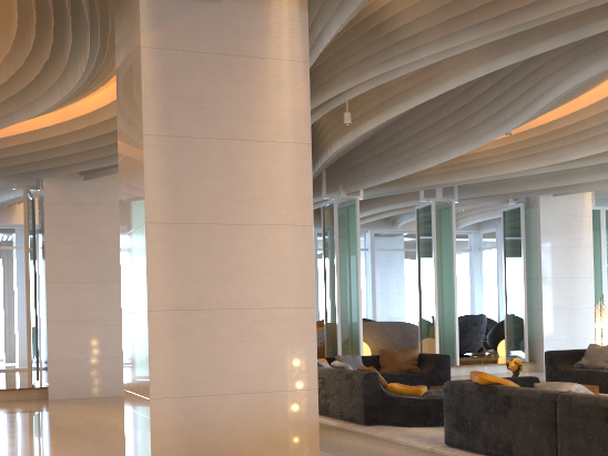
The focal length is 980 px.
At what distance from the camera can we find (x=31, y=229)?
17.2 m

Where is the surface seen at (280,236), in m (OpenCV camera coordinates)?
(-0.17, 0.07, 7.52)

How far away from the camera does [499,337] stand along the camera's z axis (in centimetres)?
2323

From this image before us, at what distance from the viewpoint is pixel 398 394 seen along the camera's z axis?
1031 cm

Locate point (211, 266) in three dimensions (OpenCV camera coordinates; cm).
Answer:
(-67, 29, 734)

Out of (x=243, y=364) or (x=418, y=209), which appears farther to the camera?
(x=418, y=209)

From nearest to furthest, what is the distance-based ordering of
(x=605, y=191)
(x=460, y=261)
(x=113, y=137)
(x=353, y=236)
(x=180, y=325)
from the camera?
1. (x=180, y=325)
2. (x=113, y=137)
3. (x=353, y=236)
4. (x=605, y=191)
5. (x=460, y=261)

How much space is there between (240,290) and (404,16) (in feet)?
10.1

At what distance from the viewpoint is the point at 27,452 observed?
31.0 feet

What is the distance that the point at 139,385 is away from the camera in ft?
24.7

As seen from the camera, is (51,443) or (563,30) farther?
(51,443)

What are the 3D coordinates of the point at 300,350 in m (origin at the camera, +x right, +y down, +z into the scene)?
(-0.03, 0.92, 7.48)

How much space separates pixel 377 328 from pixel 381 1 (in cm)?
1293

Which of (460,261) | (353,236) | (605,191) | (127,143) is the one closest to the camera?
(127,143)

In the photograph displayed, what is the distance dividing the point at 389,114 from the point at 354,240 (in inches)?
274

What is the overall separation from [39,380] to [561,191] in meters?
10.1

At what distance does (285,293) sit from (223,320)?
51cm

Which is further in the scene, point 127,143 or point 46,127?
point 46,127

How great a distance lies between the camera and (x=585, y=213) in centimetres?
1959

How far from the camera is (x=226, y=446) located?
723 cm

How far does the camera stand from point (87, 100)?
13.4 m

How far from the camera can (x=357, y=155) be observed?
17118 mm

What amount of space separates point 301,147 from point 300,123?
0.18 meters
